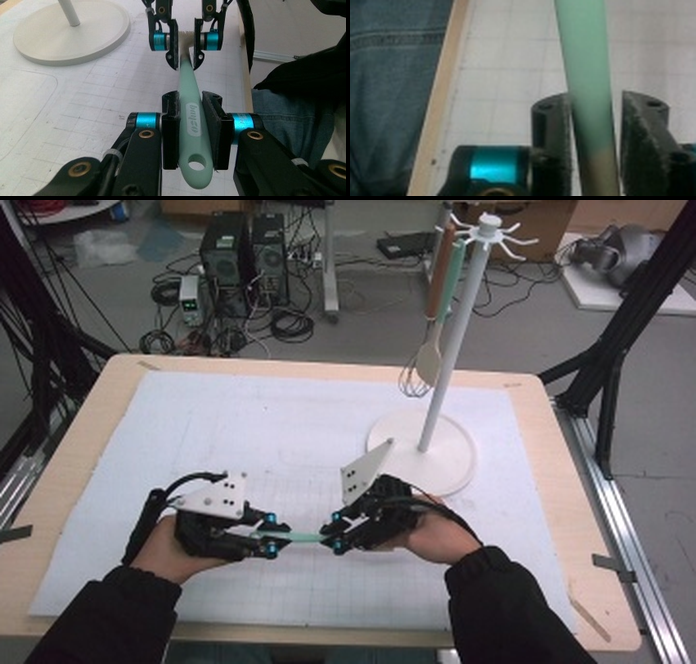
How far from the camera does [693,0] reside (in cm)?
23.9

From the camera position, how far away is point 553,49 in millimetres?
239

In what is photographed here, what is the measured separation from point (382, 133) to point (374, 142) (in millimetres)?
11

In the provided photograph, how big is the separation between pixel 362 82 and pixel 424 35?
0.063m

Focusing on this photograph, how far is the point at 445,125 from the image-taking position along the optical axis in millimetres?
228

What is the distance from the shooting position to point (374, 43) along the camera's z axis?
1.154 feet

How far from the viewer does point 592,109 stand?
3.73 inches

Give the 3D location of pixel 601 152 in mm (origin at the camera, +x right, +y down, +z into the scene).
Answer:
(19, 13, 98)

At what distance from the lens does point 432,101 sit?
242 mm

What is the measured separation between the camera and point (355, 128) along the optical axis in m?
0.358

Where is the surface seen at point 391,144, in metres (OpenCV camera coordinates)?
(-0.110, 0.040, 0.364)

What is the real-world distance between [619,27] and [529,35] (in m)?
0.051

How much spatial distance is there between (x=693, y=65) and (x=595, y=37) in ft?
0.480

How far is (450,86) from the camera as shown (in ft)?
0.787

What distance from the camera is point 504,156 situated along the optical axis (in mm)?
84

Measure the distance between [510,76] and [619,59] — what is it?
0.060m

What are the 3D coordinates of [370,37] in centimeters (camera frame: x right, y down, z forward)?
(-12.2, -4.8, 35.2)
